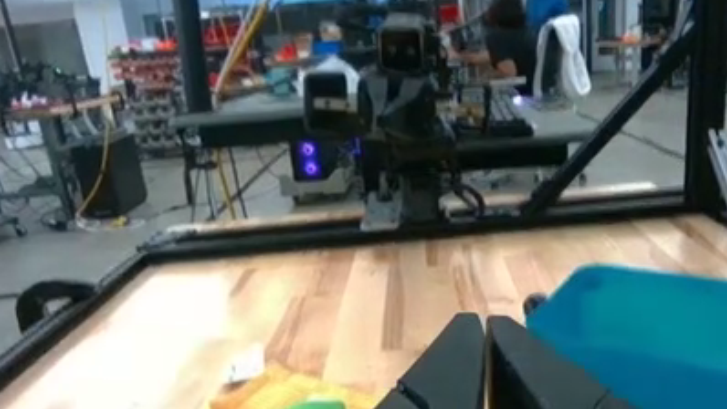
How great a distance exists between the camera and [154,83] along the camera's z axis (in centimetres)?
483.9

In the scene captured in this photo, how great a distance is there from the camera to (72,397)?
19.67 inches

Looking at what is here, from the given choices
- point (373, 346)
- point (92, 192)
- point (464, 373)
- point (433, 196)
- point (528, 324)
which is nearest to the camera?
point (464, 373)

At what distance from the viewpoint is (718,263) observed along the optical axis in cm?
56.8

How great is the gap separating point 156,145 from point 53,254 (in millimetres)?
1623

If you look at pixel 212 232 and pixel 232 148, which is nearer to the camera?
pixel 212 232

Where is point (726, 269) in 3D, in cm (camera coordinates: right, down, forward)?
(36.6, 6.5, 55.7)

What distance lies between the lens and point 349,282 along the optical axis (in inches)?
25.73

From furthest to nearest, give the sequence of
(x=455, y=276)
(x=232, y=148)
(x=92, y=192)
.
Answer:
(x=92, y=192)
(x=232, y=148)
(x=455, y=276)

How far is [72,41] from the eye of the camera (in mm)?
4979

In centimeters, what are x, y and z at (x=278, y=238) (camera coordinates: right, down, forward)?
(-10.8, 4.5, 78.5)

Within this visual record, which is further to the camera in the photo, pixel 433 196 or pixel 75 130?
pixel 75 130

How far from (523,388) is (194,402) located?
44.2 centimetres

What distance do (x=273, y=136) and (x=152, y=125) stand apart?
4.079 m

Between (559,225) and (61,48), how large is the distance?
5.140 metres

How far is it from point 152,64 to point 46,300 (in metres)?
4.480

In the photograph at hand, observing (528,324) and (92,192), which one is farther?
(92,192)

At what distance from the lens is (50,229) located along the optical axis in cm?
401.8

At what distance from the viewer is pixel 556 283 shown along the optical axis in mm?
580

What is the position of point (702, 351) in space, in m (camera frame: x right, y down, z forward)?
(0.247, 0.107, 0.401)

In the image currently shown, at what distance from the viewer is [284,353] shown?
52.3cm

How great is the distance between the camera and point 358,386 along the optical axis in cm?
45.7

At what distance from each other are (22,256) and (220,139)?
295.1cm
